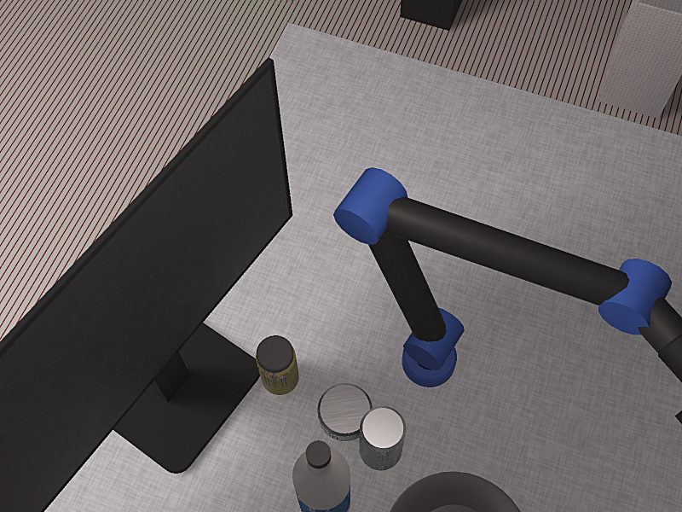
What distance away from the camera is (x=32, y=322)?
88.1 cm

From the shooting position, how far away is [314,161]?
1568 millimetres

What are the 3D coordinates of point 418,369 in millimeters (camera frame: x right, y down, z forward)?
(121, 177, 1348)

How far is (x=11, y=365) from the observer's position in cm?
88.9

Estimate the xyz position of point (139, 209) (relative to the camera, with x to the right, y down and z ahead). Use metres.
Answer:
(-0.221, -0.051, 0.941)

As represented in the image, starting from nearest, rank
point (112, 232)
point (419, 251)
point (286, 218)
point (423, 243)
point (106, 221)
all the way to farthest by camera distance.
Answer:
point (112, 232) < point (423, 243) < point (286, 218) < point (419, 251) < point (106, 221)

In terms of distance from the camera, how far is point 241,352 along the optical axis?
1391 mm

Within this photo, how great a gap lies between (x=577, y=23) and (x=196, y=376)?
1931 mm

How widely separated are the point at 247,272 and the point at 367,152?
32.0 cm

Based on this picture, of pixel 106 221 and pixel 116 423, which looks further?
pixel 106 221

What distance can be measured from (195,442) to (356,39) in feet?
5.665

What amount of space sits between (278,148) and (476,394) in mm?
511

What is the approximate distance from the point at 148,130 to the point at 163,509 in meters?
1.524

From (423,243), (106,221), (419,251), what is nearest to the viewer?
(423,243)

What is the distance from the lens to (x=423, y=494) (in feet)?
4.205

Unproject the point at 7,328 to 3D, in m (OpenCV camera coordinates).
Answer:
(-0.889, 0.192, 2.287)

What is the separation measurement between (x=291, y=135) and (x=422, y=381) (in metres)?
0.536

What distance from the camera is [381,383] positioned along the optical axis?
1.374 m

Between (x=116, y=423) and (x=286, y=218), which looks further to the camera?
(x=286, y=218)

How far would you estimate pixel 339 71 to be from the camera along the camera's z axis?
166.2cm

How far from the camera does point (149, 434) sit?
133.0 centimetres

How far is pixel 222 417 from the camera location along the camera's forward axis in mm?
1341

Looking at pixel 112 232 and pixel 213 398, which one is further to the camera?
pixel 213 398
